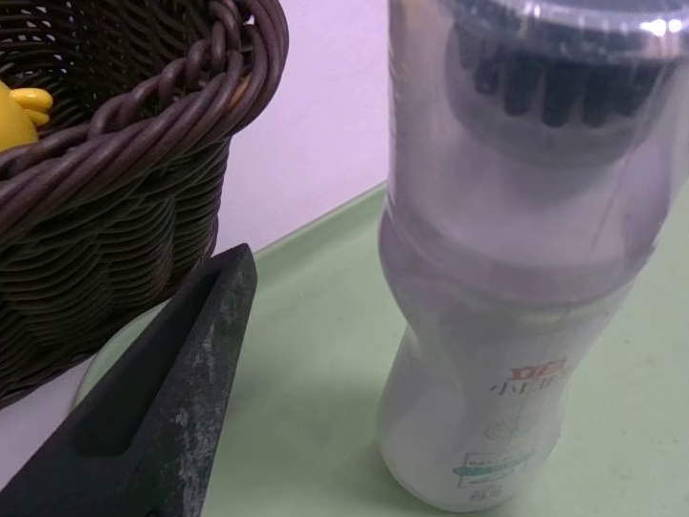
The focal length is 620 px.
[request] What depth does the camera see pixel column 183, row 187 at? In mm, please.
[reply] About 152 mm
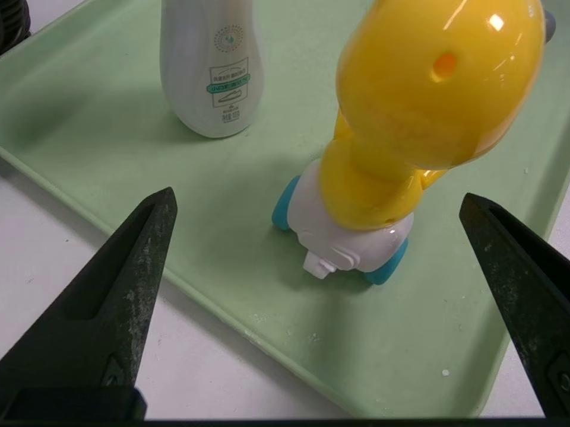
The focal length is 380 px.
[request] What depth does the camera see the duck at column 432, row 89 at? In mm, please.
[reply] About 85 mm
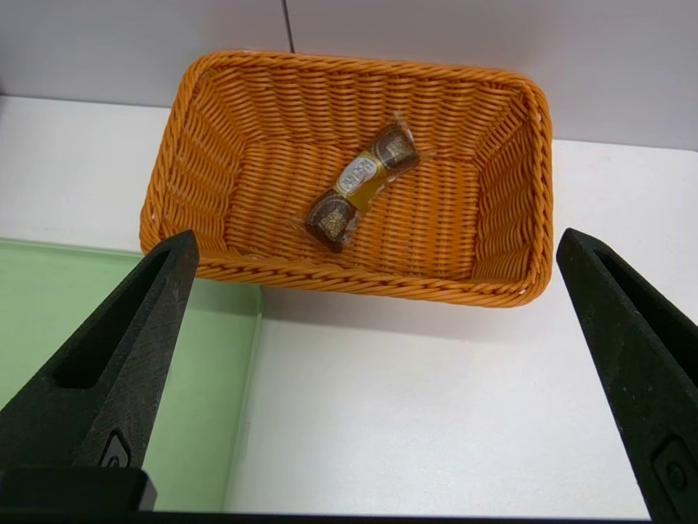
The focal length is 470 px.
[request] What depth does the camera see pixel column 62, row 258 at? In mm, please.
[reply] About 425 mm
